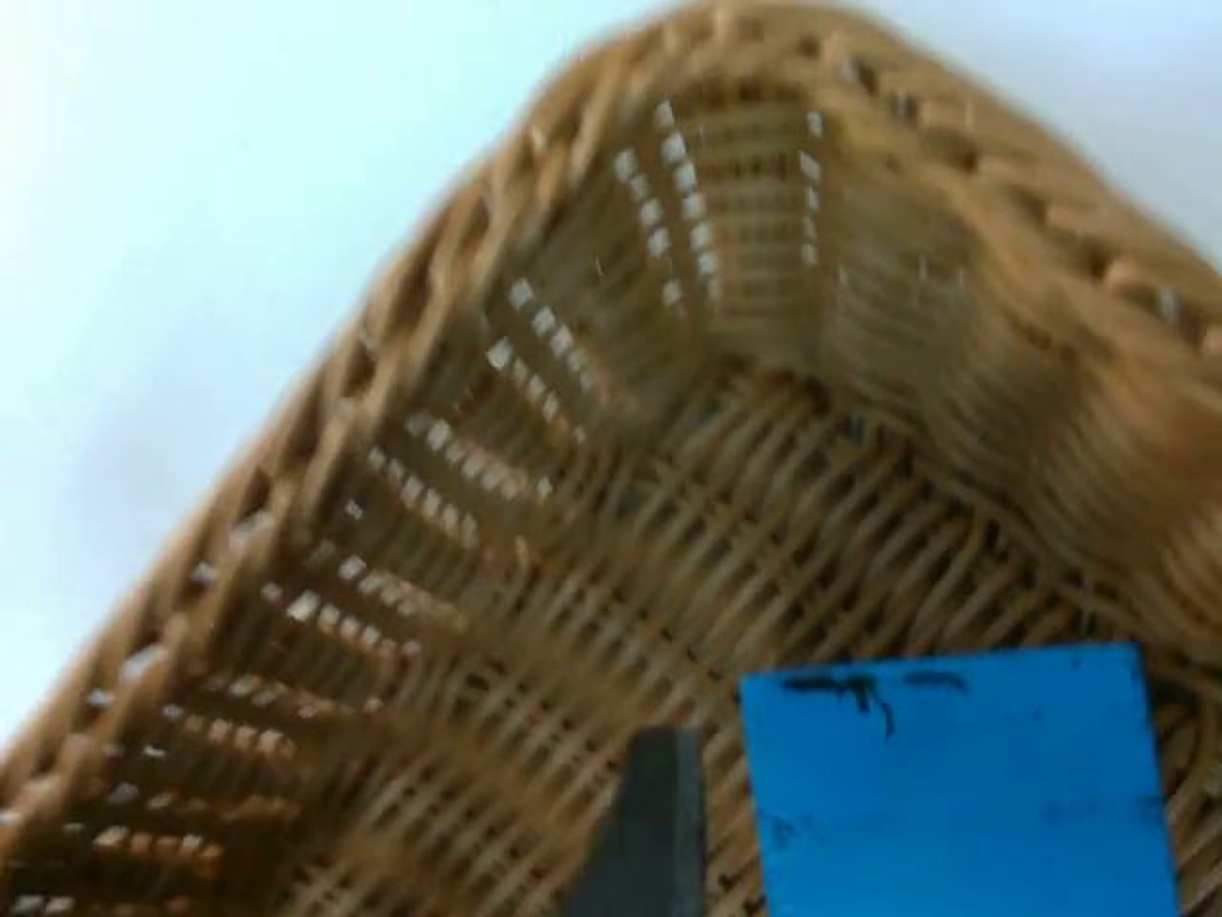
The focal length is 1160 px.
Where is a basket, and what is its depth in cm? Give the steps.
Location: (783, 362)
Edge pixels: (611, 42), (611, 791)
Apparent size = 791 − 42 = 749 px
Real size ≈ 12.5 cm
Depth = focal length × real size / apparent size = 1160 × 12.5 / 749 = 19.4 cm
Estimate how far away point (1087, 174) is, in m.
0.150
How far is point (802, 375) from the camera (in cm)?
20.8
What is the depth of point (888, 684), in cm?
15.2
